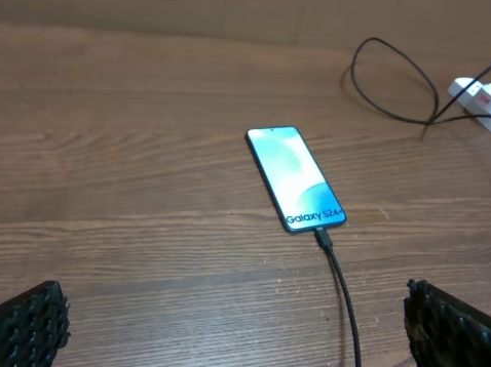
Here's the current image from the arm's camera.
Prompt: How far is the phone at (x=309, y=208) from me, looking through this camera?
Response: approximately 37.4 centimeters

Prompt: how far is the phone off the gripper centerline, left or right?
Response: 9.3 centimeters to the right

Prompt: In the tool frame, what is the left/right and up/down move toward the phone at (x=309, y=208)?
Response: 9.3 centimeters to the right; 11.8 centimeters down

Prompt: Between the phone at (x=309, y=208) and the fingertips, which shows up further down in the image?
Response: the fingertips

